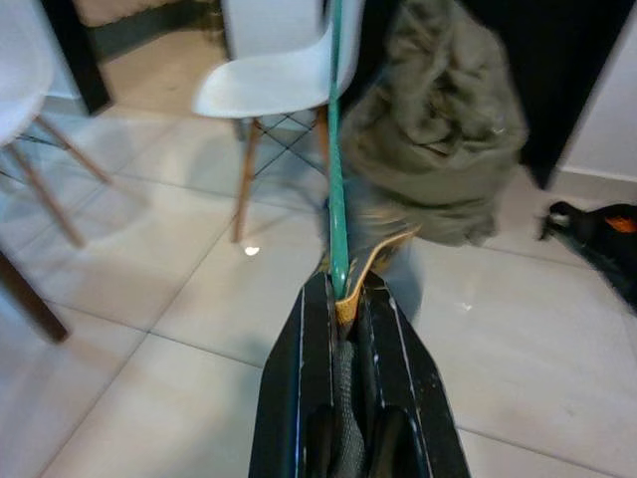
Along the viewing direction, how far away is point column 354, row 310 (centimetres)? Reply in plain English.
It's roughly 8.8 cm from the lens.
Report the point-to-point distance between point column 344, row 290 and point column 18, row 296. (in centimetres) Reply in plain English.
About 101.1 cm.
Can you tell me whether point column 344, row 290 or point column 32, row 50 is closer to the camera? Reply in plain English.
The closer one is point column 344, row 290.
